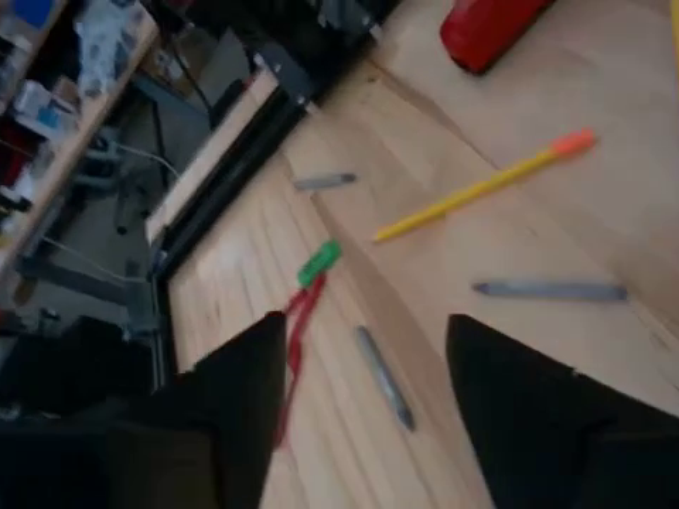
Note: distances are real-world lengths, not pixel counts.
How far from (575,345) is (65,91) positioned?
2484mm

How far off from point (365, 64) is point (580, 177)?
0.945 feet

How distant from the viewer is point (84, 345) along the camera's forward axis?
2.06 metres

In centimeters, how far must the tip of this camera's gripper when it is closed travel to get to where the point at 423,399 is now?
20.8

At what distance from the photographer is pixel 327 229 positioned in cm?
43.0

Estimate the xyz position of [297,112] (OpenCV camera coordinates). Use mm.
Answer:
(-49, -166, 535)

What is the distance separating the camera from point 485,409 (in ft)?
0.28

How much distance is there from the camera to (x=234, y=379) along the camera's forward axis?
0.231 feet

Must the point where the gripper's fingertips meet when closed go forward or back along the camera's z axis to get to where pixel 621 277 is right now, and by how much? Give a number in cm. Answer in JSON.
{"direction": "forward", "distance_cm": 13.7}

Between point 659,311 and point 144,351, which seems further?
point 144,351

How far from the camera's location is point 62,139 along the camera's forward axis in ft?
6.70

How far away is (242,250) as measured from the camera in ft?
1.71

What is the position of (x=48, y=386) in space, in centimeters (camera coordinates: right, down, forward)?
(-127.3, 57.9, 197.1)

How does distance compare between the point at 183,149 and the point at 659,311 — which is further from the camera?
the point at 183,149

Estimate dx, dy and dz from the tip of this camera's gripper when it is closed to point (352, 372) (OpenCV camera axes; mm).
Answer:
(1, 69, 237)

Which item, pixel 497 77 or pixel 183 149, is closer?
pixel 497 77

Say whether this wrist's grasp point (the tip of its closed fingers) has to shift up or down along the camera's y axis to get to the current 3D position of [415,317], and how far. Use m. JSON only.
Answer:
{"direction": "down", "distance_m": 0.025}

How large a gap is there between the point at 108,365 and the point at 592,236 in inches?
90.39

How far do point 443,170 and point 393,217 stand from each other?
54 millimetres

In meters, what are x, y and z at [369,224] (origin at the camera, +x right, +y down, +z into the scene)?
(0.026, -0.026, 0.393)

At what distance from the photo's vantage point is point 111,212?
329.7 centimetres

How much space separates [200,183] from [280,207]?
190 mm

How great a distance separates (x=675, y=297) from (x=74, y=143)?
2.15 metres

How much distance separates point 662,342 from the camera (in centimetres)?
22.2

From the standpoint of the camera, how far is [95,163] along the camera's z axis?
3.00 meters

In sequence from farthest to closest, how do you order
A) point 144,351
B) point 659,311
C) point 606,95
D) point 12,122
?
1. point 12,122
2. point 144,351
3. point 606,95
4. point 659,311

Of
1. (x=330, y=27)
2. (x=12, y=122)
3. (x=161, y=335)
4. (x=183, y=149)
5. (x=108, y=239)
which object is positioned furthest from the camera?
(x=12, y=122)
